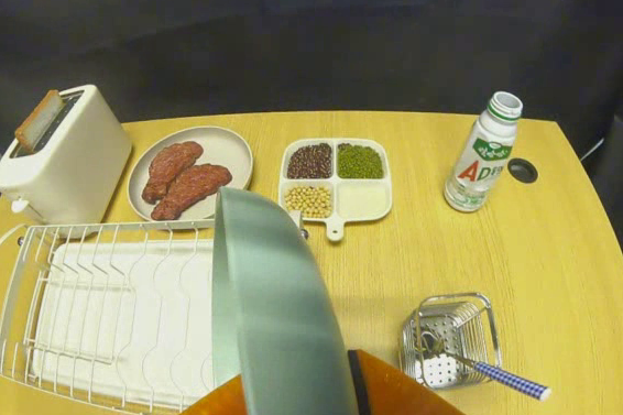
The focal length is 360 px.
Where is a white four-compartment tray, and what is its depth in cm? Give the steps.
Location: (336, 179)
Endpoints: (279, 189), (391, 189)
Size in the image = 391 - 279 = 112 px
True size: about 15.6 cm
Distance = focal length * true size / size in the image = 360 * 15.6 / 112 = 50.1 cm
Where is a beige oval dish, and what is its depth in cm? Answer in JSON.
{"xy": [233, 160], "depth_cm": 53.2}
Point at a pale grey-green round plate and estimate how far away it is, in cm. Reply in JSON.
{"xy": [281, 356], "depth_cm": 8.0}
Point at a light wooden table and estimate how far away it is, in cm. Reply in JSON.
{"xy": [556, 268], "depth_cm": 42.8}
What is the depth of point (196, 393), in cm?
32.6
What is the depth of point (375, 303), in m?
0.409
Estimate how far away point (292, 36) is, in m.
0.567
